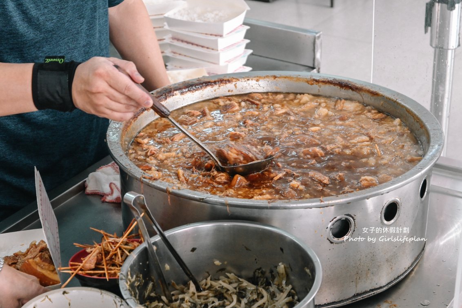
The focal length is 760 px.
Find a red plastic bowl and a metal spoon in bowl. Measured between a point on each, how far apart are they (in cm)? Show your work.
Red plastic bowl: pixel (95, 279), depth ~ 114.6 cm
Metal spoon in bowl: pixel (218, 163), depth ~ 134.6 cm
Difference in the image plane ~ 25.0 cm
Depth difference = 134.6 - 114.6 = 20.0 cm
Total distance = sqrt(difference in the image plane**2 + depth difference**2) = sqrt(25.0**2 + 20.0**2) = 32.0 cm
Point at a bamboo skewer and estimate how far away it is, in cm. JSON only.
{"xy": [108, 256], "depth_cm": 117.4}
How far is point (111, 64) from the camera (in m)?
1.297
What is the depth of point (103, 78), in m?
1.285
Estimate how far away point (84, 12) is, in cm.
167.3
